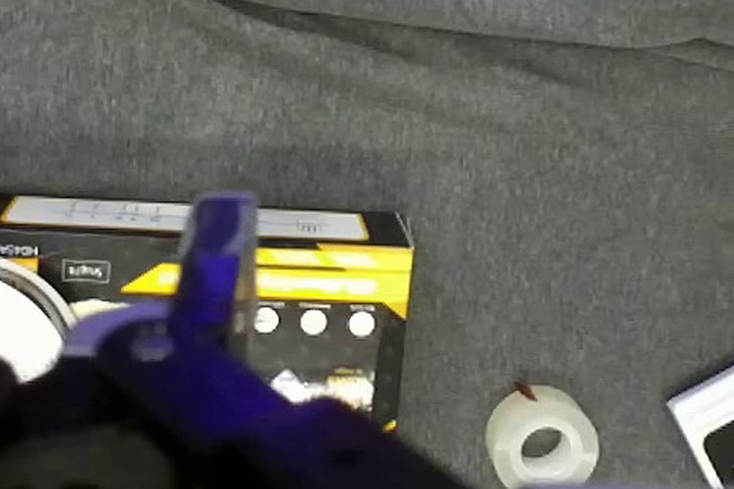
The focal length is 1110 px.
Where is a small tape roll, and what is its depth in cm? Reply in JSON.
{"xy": [519, 418], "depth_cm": 55.9}
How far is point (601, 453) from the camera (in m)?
0.582
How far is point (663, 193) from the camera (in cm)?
55.4
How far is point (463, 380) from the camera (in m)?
0.568
